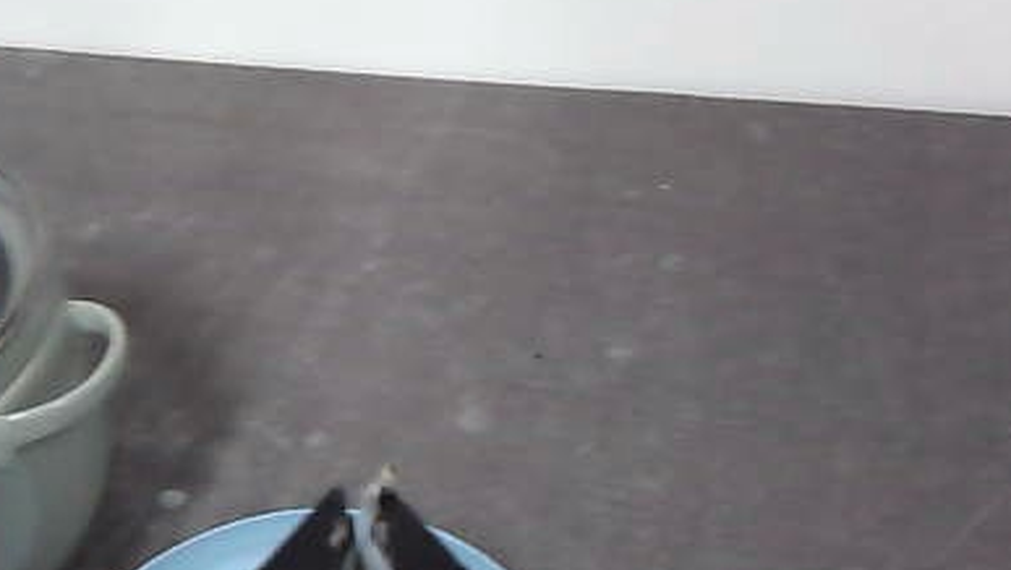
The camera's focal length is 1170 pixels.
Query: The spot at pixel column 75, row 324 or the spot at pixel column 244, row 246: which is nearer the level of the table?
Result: It's the spot at pixel column 244, row 246.
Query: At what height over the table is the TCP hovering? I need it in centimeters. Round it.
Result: I'd estimate 29 cm.
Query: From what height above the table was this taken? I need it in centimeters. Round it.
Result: It's 40 cm up.
